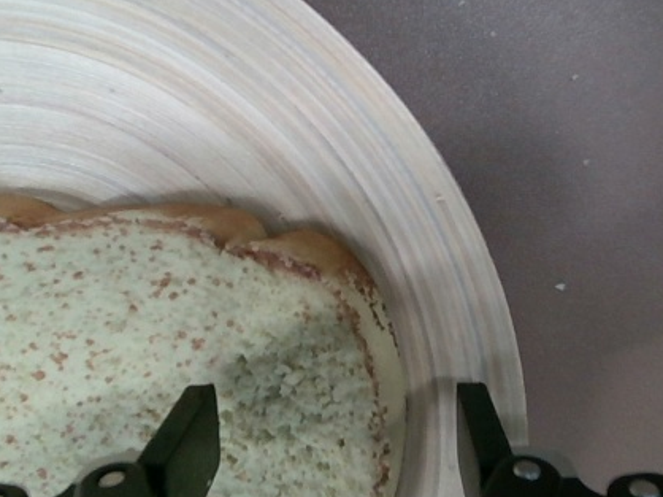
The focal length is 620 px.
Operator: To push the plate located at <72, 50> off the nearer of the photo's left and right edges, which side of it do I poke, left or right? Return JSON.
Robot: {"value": "right"}
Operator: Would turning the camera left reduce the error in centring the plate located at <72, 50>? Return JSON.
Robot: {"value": "yes"}
